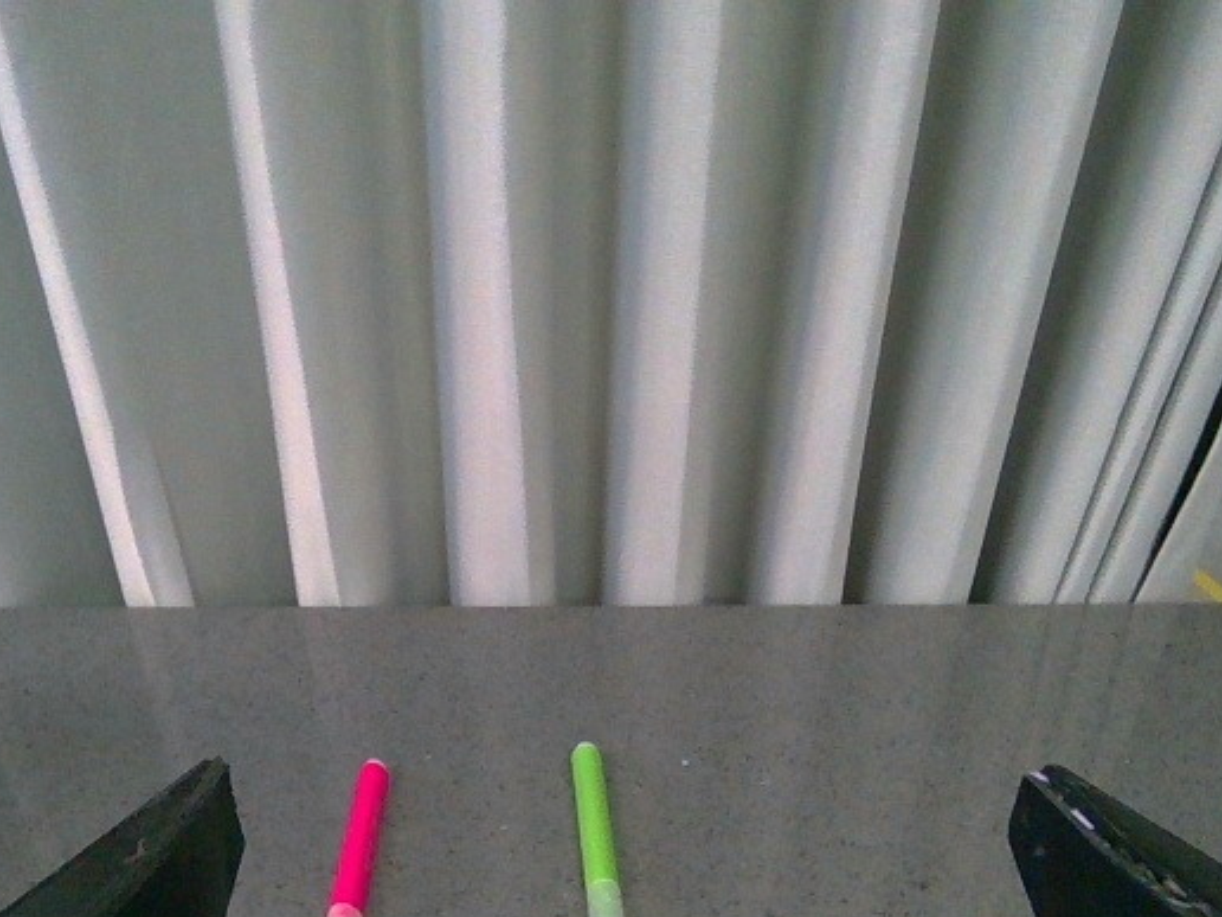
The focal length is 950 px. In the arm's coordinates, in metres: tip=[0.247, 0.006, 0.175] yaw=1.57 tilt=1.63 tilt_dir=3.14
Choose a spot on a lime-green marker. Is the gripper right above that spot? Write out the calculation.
Lime-green marker: pixel (602, 877)
Where the gripper would land: below the image
Gap right in the image: about 0.017 m
Gap up in the image: about 0.245 m
Image right, in the arm's axes = (cos(yaw), sin(yaw)) = (cos(1.57), sin(1.57)) = (0.001, 1.000)
Image up, in the arm's axes = (-sin(yaw), cos(yaw)) = (-1.000, 0.001)
Move = gap right * image right + gap up * image up = 0.017 * (0.001, 1.000) + 0.245 * (-1.000, 0.001) = (-0.245, 0.017) m
Goal = tip + move = (0.247, 0.006) + (-0.245, 0.017) = (0.002, 0.023) m
Length of the move = sqrt((-0.245)^2 + 0.017^2) = 0.246 m
Lined up (within 0.02 m)? 0.246 >= 0.02, so no
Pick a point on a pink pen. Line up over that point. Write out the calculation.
Pink pen: pixel (358, 851)
Where the gripper would land: below the image
Gap right in the image: about -0.097 m
Gap up in the image: about 0.261 m
Image right, in the arm's axes = (cos(yaw), sin(yaw)) = (cos(1.57), sin(1.57)) = (0.001, 1.000)
Image up, in the arm's axes = (-sin(yaw), cos(yaw)) = (-1.000, 0.001)
Move = gap right * image right + gap up * image up = -0.097 * (0.001, 1.000) + 0.261 * (-1.000, 0.001) = (-0.261, -0.097) m
Goal = tip + move = (0.247, 0.006) + (-0.261, -0.097) = (-0.014, -0.091) m
Length of the move = sqrt((-0.261)^2 + (-0.097)^2) = 0.278 m
Lined up before moving (within 0.02 m)? 0.278 >= 0.02, so no
